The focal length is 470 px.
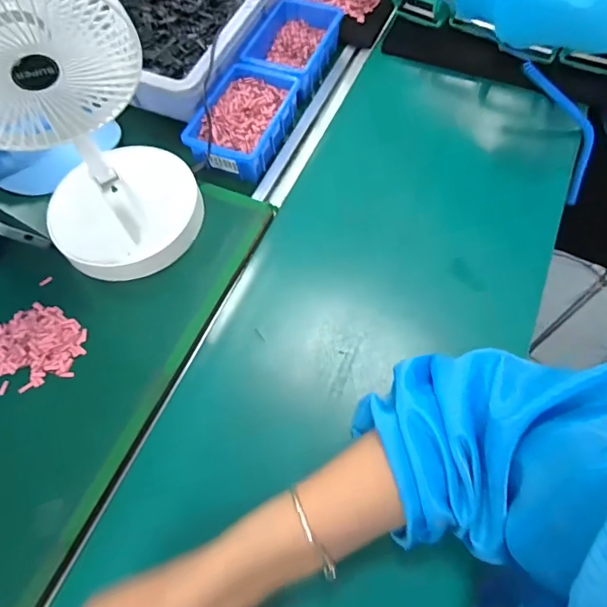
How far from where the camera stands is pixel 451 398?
0.350m

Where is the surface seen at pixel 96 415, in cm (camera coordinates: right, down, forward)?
(-18.8, 10.1, 44.8)

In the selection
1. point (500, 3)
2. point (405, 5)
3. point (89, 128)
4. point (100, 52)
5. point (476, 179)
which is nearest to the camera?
point (100, 52)

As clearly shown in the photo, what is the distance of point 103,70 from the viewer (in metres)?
0.393

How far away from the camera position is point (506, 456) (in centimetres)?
31.4

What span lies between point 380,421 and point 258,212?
287 millimetres

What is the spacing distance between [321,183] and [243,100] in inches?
6.03

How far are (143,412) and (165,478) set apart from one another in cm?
6.4

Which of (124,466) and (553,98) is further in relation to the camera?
(553,98)

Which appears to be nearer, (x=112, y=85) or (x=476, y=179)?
(x=112, y=85)

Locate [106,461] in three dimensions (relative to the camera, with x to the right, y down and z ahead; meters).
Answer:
(-0.171, 0.136, 0.429)

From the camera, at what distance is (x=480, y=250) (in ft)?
1.702

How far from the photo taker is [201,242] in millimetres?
529

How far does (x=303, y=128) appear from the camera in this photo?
0.618 m

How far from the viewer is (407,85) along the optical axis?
25.20 inches

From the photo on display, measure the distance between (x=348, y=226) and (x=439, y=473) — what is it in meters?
0.298

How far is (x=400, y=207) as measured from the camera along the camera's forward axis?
0.549m

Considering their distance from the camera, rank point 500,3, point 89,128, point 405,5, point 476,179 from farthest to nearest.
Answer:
point 405,5
point 476,179
point 500,3
point 89,128

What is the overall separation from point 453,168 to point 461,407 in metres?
0.356

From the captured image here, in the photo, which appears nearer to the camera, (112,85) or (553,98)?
(112,85)

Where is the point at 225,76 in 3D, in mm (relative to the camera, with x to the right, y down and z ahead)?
(-100, -297, 601)

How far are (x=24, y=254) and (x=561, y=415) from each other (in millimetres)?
530

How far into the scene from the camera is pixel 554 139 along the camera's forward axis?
22.75 inches
